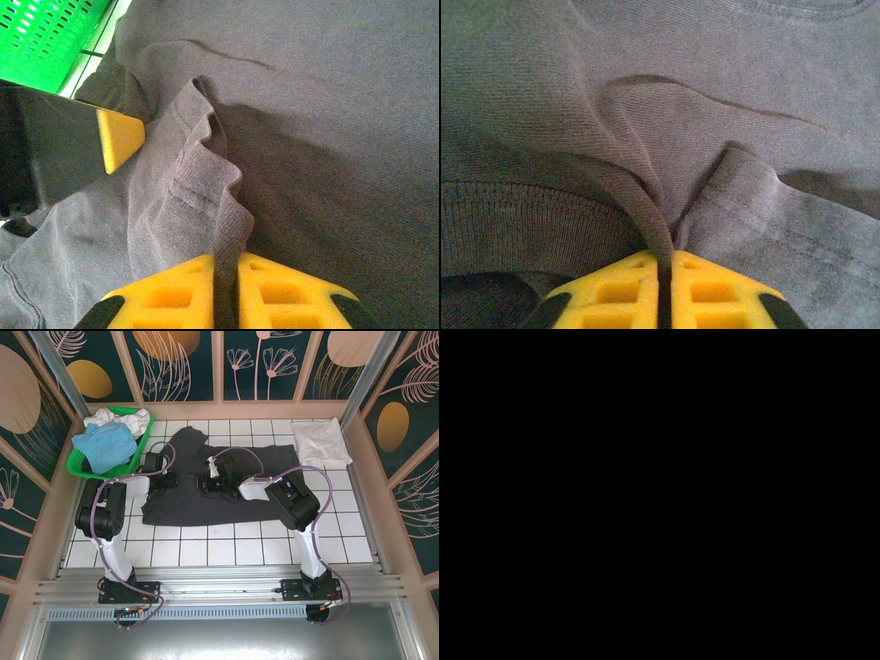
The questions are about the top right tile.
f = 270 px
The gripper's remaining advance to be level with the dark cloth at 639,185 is 0.02 metres.
